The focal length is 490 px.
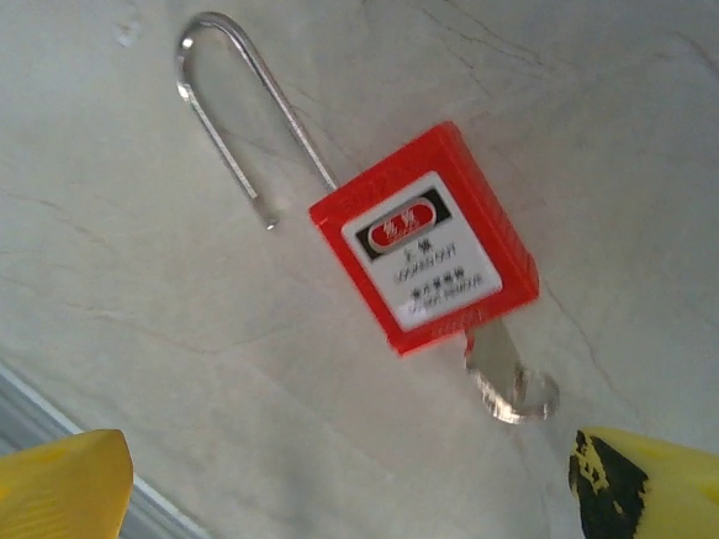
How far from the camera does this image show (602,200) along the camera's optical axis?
117mm

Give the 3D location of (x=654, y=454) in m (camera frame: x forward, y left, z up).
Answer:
(0.079, -0.048, -0.030)

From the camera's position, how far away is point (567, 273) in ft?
0.410

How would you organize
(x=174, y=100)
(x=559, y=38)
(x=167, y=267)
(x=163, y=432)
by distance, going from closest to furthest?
(x=559, y=38) < (x=174, y=100) < (x=167, y=267) < (x=163, y=432)

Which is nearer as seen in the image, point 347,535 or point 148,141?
point 148,141

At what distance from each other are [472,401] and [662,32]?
10.3 cm

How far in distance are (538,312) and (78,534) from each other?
0.370 ft

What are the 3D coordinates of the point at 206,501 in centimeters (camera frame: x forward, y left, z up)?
(20.1, 6.5, -9.8)

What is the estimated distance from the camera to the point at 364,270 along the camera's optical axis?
0.391 ft

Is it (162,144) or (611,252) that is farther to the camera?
(162,144)

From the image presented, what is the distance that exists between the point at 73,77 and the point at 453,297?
135 millimetres

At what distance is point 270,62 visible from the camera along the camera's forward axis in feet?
0.421

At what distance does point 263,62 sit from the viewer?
5.07 inches

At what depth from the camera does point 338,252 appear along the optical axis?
120 millimetres

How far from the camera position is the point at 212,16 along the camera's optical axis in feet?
0.421

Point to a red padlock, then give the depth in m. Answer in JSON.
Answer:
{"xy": [427, 252], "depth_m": 0.113}

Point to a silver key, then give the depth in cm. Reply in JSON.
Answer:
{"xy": [507, 381], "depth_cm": 13.8}

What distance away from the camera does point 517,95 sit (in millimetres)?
114
